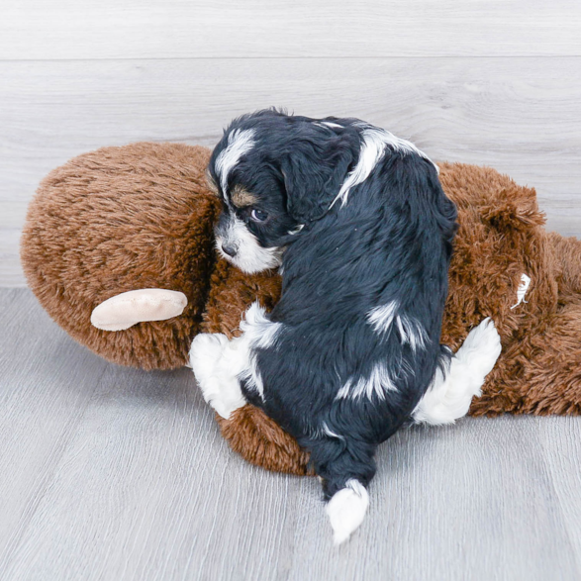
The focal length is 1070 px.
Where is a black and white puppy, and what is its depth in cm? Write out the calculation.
Location: (338, 294)
Opposite edges: (309, 119), (359, 523)
Apparent size = √((359 - 309)² + (523 - 119)²) = 407 px
Physical size ≈ 29.1 cm
Depth = focal length × physical size / apparent size = 1070 × 29.1 / 407 = 76.5 cm
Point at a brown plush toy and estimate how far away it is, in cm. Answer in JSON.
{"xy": [497, 268], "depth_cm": 84.3}
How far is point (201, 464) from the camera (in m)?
0.81
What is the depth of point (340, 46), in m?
0.96
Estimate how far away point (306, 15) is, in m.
0.95
